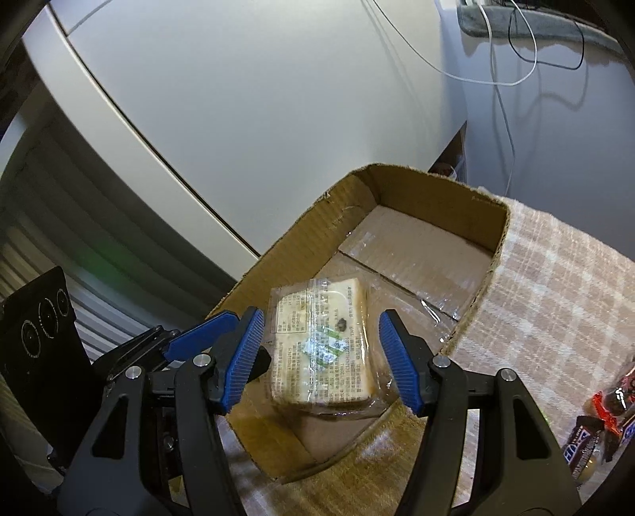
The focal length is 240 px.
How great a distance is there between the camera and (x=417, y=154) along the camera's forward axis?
43.0 cm

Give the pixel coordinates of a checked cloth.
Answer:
(556, 278)

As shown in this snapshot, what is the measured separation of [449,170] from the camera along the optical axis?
0.59 meters

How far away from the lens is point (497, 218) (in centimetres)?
15.6

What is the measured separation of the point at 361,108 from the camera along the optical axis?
30.7 cm

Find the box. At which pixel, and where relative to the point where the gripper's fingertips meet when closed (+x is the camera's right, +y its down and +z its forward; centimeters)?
(437, 187), offset (10.7, -9.5, 7.1)

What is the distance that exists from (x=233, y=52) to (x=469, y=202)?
0.27 m

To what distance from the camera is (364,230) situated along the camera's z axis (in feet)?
0.90

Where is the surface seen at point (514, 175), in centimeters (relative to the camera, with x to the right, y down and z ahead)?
(56.5, -21.9, 51.4)

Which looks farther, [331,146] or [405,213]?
[331,146]

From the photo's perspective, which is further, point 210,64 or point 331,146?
point 331,146

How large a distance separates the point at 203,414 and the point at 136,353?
0.12 metres

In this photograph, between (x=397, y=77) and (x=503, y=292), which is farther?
(x=397, y=77)

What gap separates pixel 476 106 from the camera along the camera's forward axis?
459mm

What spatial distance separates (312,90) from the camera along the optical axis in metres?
0.25

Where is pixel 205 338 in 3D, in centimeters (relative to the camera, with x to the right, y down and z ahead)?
(-7.7, 5.9, 14.6)

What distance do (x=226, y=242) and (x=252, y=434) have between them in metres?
0.20

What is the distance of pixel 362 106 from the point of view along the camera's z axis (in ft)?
1.01

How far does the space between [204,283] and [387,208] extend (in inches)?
13.06
